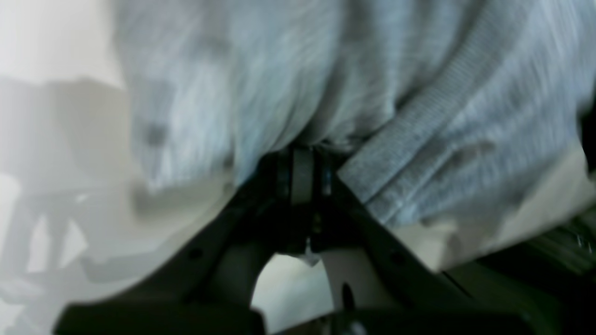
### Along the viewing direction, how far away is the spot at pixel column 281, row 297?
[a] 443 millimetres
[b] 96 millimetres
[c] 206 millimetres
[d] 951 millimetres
c

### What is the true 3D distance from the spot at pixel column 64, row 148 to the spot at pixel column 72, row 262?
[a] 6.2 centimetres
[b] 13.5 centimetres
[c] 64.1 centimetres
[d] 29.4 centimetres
a

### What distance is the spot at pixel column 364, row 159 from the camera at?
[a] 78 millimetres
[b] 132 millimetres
b

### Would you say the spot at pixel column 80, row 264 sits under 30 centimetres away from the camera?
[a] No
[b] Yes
b

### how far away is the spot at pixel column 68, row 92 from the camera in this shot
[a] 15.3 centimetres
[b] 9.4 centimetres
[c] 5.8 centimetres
b

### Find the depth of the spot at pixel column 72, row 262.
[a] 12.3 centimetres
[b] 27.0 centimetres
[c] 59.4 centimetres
a

